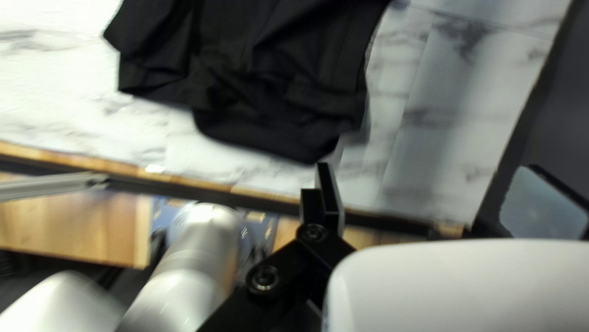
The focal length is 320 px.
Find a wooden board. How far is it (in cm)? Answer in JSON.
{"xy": [86, 226], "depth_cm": 49.4}
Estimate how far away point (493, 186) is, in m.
0.48
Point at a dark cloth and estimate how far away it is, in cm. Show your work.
Position in the image: (256, 60)
Edges: (119, 81), (364, 81)
Apparent size = 364 - 119 = 245 px
Actual size ≈ 30.2 cm
Distance = focal length × actual size / apparent size = 320 × 30.2 / 245 = 39.4 cm
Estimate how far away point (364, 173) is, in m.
0.46
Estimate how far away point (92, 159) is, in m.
0.46
